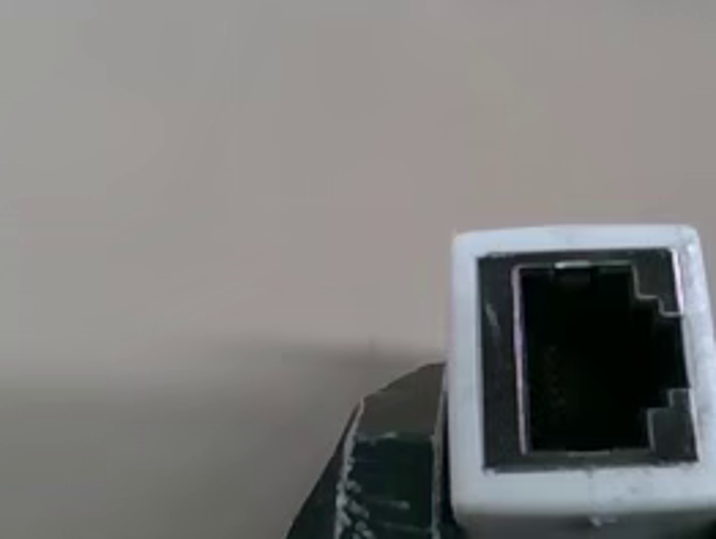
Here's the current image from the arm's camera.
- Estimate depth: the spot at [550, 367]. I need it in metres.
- 0.082 metres.
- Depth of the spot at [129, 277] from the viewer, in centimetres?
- 11.5 centimetres.
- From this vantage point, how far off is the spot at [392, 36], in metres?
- 0.130 metres.
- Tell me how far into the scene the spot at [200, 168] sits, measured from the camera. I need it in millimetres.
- 122 millimetres.
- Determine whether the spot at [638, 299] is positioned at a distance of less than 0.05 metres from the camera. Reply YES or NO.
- NO.
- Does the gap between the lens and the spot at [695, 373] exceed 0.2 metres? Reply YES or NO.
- NO.
